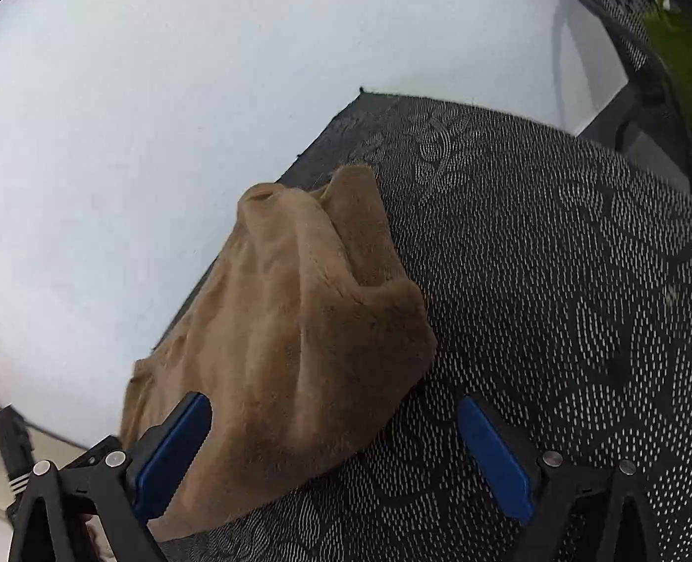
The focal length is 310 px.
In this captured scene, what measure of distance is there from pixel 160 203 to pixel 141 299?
0.192m

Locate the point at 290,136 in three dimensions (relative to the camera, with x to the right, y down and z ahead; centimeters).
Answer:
(-7.7, -20.9, 40.0)

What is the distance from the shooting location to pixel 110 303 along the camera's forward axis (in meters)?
0.445

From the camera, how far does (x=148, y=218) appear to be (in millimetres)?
396

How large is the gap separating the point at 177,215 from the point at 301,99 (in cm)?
25.3

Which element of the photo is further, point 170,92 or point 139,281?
point 139,281

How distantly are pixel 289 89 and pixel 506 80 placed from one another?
0.386 meters

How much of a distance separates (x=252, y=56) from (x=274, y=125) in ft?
0.362

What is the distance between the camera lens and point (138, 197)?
37.2 cm

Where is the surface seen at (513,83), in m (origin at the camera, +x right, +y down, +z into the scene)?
(0.312, -0.368, 0.413)

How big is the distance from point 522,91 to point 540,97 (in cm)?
5.7

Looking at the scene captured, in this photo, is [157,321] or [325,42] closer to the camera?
[325,42]

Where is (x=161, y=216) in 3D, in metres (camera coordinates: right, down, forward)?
(-0.283, -0.104, 0.402)

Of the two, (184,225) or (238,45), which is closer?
(238,45)

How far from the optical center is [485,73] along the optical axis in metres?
0.395

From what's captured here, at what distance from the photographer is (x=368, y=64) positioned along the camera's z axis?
1.181 ft

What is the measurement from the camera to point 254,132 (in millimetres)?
381

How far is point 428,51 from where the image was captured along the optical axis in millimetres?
361

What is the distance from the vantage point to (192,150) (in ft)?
1.201

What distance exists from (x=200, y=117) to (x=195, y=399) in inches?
15.58

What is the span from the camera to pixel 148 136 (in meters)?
0.330
